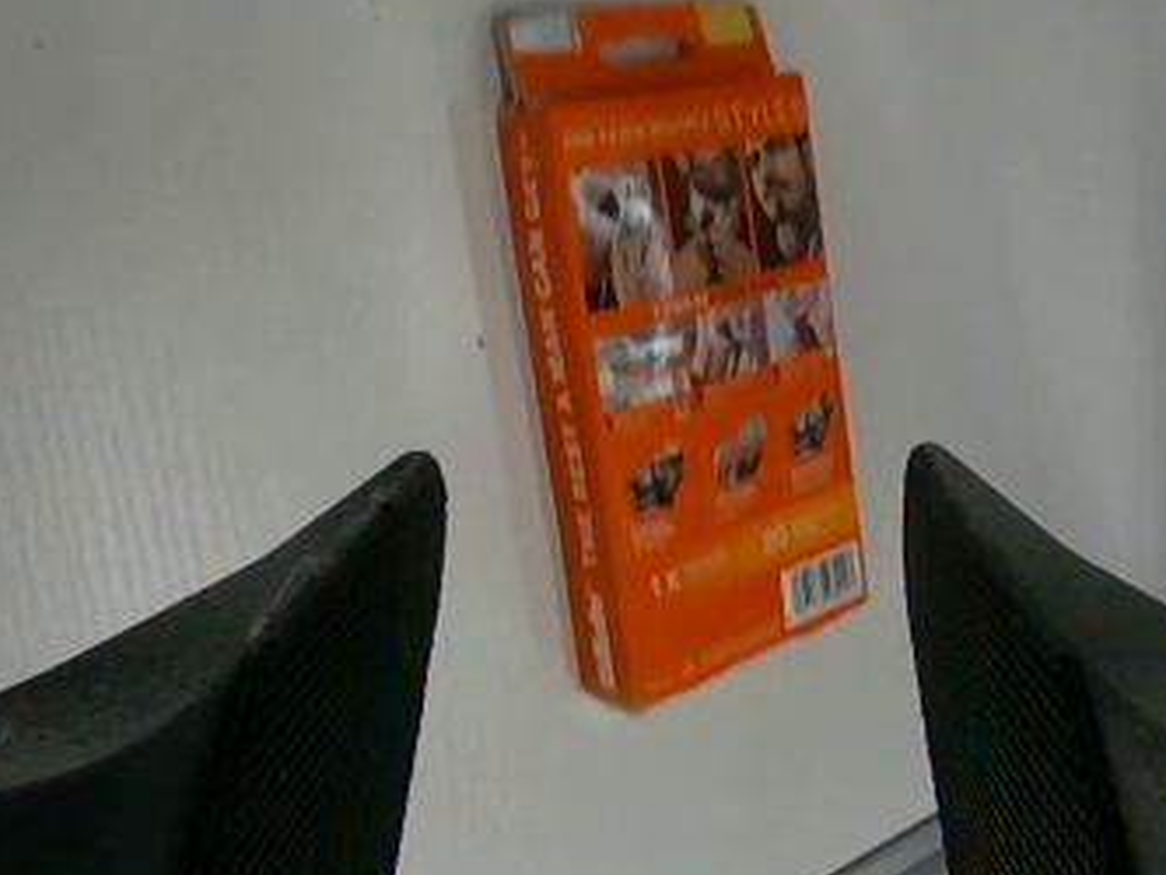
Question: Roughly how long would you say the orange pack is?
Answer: approx. 0.198 meters

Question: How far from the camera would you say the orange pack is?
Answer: approx. 0.389 meters

